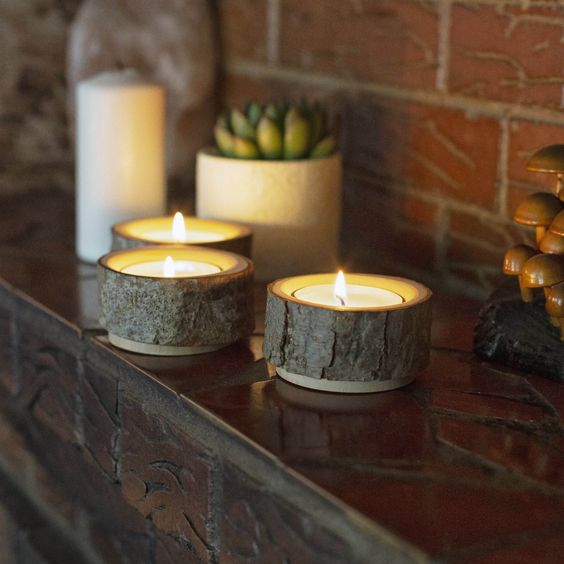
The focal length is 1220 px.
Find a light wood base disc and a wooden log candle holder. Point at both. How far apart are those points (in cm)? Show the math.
Light wood base disc: pixel (344, 384), depth ≈ 55.0 cm
Wooden log candle holder: pixel (348, 335), depth ≈ 53.5 cm
Offset across the image ≈ 2.3 cm
Depth offset = 55.0 − 53.5 = 1.5 cm
Straight-line distance = √(offset across the image² + depth offset²) = √(2.3² + 1.5²) = 2.7 cm
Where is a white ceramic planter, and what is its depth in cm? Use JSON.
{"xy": [277, 209], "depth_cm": 71.1}
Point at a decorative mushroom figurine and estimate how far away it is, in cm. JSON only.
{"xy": [518, 265], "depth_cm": 57.6}
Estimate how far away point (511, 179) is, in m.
0.690
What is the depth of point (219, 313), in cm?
58.6
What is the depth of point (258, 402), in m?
0.545
